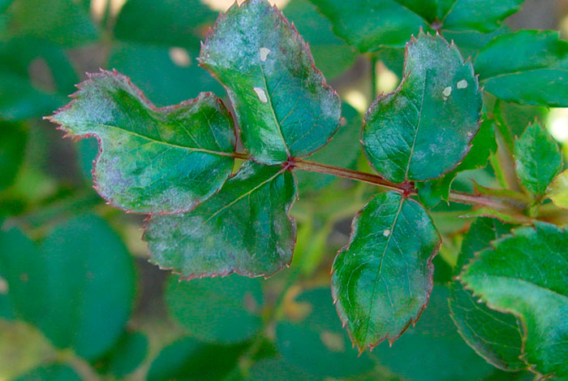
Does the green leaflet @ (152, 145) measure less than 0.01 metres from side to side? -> no
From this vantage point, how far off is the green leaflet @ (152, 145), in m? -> I'd say 0.156 metres.
